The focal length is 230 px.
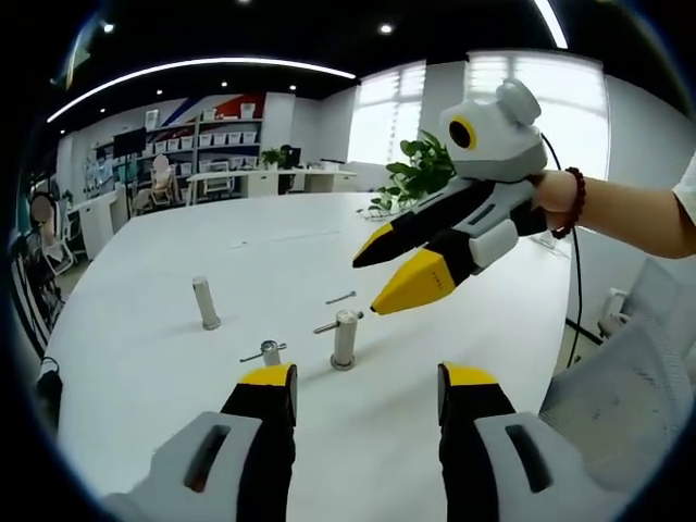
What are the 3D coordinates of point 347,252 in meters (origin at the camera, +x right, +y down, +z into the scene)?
(-0.035, -0.027, 0.494)

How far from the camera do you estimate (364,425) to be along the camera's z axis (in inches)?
6.38

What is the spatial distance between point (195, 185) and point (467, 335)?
13.462 feet

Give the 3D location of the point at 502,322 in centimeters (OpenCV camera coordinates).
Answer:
(22.5, 9.2, 31.6)

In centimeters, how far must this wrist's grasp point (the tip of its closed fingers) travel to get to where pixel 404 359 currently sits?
13.9

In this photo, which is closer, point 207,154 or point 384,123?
point 384,123

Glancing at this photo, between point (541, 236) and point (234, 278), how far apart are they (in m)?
1.370

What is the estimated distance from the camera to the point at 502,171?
12.6 centimetres

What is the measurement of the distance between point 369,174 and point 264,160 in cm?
173.5

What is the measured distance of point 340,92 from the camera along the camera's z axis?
399.4cm

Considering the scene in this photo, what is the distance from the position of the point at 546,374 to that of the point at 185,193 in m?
5.363

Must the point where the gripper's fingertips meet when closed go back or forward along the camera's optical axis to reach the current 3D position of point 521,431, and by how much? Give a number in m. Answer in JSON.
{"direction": "back", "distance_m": 0.069}

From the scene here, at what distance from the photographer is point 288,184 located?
3.592 metres

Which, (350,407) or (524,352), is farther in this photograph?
(524,352)

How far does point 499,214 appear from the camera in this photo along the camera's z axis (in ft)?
0.388

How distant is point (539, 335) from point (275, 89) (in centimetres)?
594.4

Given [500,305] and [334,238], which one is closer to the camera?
[500,305]

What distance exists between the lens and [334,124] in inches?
170.19

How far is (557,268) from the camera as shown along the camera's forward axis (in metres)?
0.620

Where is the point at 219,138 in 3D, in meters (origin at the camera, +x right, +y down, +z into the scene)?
(-3.019, -2.650, 3.564)

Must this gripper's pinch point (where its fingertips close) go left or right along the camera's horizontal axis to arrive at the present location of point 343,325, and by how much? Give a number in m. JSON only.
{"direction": "left", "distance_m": 0.021}

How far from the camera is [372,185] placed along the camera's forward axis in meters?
3.661

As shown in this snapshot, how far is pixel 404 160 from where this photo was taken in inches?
123.22

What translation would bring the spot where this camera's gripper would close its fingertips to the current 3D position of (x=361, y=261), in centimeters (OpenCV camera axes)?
(-0.5, -6.2, 6.8)

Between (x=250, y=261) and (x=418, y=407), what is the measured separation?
37.3 centimetres

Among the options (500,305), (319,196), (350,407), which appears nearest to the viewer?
(350,407)

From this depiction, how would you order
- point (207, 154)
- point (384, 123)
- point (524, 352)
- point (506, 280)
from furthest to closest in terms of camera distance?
point (207, 154) > point (384, 123) > point (506, 280) > point (524, 352)
